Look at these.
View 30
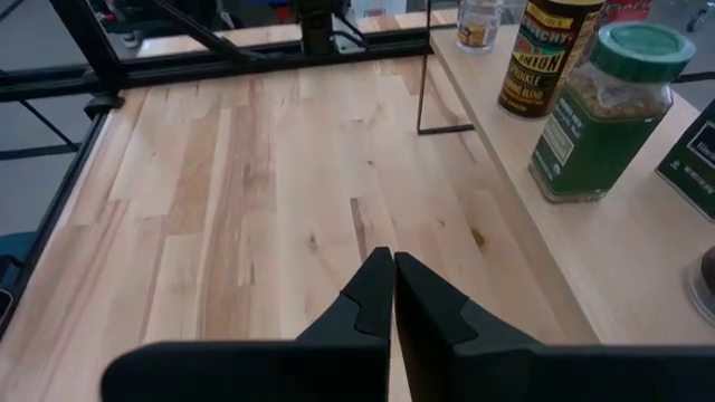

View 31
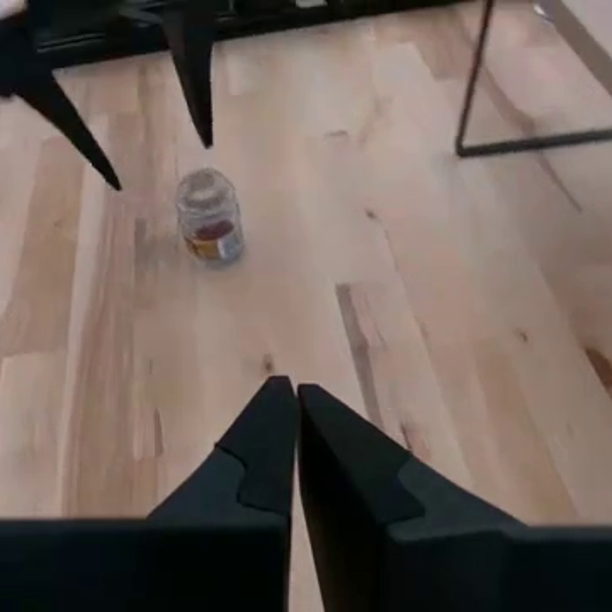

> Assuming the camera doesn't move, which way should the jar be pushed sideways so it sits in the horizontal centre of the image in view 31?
right
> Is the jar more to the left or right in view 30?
right
